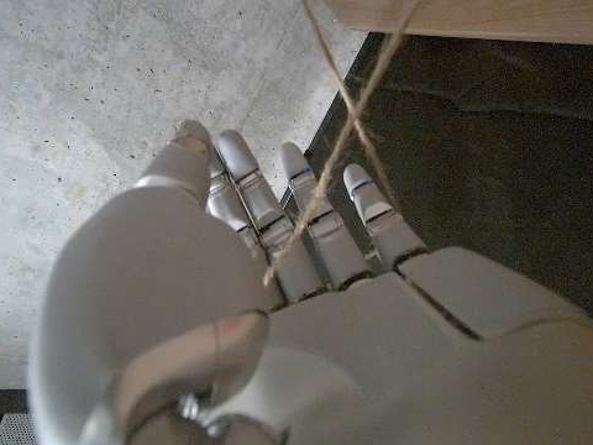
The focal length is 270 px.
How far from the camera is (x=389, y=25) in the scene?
0.65m

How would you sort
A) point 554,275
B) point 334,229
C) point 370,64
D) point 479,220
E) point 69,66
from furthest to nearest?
point 370,64
point 69,66
point 479,220
point 554,275
point 334,229

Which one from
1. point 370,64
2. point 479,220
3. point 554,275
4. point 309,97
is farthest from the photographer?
point 309,97

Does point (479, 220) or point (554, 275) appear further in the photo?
point (479, 220)

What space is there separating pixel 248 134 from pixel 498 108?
0.61m

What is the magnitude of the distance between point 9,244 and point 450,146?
1.10 meters

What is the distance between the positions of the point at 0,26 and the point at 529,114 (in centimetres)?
95.8

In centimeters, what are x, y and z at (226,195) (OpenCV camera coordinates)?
(-3.3, -1.1, 12.7)

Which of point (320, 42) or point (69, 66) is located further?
point (320, 42)

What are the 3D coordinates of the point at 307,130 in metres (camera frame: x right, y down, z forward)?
(0.030, -0.278, 0.920)

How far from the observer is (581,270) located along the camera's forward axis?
319 mm

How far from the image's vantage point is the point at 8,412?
0.87m

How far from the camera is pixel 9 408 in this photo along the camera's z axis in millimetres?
882

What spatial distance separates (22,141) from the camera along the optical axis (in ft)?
2.04

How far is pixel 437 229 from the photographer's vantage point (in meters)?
0.46

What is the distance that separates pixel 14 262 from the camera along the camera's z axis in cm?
73.8

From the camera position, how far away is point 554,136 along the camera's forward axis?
15.04 inches

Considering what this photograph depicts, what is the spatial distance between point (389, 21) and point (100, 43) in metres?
0.65

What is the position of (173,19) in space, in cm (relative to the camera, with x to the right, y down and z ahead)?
(-29.2, -43.9, 63.9)

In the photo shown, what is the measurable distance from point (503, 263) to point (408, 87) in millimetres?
401

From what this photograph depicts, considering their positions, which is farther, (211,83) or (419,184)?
(211,83)

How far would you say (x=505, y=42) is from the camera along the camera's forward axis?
476mm

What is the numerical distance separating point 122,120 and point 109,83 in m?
0.08
